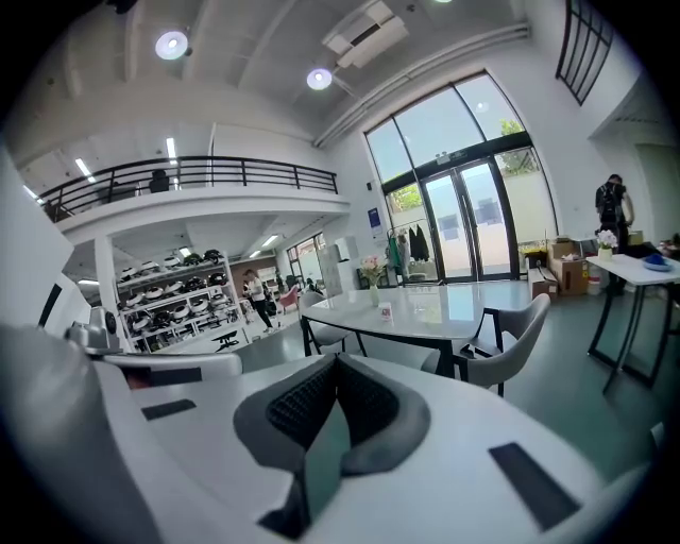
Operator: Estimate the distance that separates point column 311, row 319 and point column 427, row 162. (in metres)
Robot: 3.97 m
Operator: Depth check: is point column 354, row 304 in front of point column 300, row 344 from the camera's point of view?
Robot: yes
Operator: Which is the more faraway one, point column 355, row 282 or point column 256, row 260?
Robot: point column 256, row 260
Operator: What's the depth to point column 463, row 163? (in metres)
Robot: 2.32 m
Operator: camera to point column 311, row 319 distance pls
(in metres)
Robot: 1.03 m
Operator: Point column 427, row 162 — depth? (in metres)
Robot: 2.84 m
